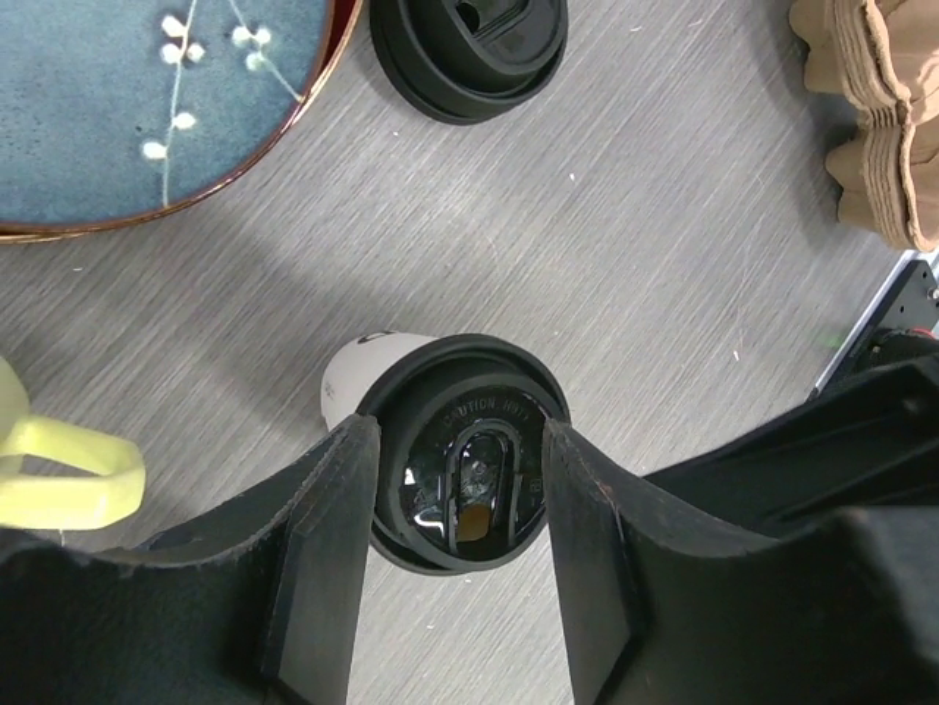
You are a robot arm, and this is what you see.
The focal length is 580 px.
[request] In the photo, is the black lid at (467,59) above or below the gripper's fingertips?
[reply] above
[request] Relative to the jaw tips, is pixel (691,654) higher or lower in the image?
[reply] lower
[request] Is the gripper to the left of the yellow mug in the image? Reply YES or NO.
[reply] NO
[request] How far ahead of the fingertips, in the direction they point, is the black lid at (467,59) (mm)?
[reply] 172 mm
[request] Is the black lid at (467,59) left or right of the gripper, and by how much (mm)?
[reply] 3 mm right
